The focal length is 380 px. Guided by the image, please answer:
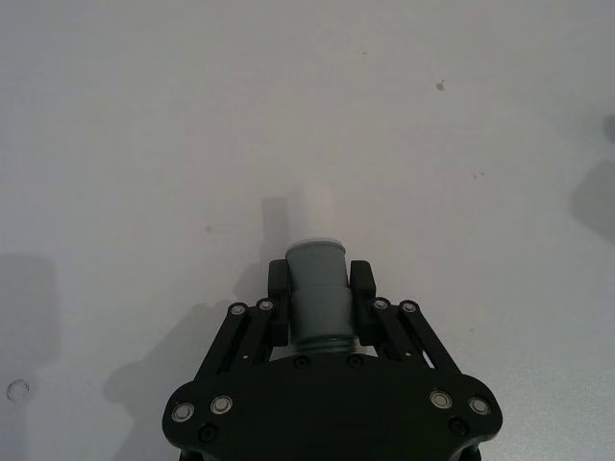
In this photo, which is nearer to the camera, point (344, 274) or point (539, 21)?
point (344, 274)

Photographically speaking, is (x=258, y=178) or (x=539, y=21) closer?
(x=258, y=178)

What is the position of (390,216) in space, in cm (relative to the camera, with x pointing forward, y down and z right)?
(18.7, -0.8, 4.2)

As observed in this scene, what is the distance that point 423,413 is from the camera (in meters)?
0.09

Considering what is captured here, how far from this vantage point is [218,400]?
97mm

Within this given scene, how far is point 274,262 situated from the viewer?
161 millimetres

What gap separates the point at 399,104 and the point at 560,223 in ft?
0.38

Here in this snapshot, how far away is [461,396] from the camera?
9.7 cm

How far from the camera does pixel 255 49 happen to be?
0.680ft

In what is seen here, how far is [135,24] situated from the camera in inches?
7.91

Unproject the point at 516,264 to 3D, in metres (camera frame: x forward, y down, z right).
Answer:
(0.194, 0.017, 0.108)

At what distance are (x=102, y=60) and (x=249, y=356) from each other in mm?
170

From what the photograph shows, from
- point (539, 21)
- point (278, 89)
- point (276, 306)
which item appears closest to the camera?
point (276, 306)

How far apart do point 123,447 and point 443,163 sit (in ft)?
0.65

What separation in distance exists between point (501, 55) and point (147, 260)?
10.37 inches

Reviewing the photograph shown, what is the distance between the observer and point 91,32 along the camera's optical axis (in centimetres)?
19.5

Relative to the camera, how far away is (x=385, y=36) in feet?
0.78

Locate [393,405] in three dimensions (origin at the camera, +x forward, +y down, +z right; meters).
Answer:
(0.093, 0.043, 0.022)

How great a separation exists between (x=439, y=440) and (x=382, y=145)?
0.15 meters

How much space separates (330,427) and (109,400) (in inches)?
3.95

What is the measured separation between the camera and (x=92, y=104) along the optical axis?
0.601ft

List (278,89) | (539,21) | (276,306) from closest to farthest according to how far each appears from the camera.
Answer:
(276,306), (278,89), (539,21)
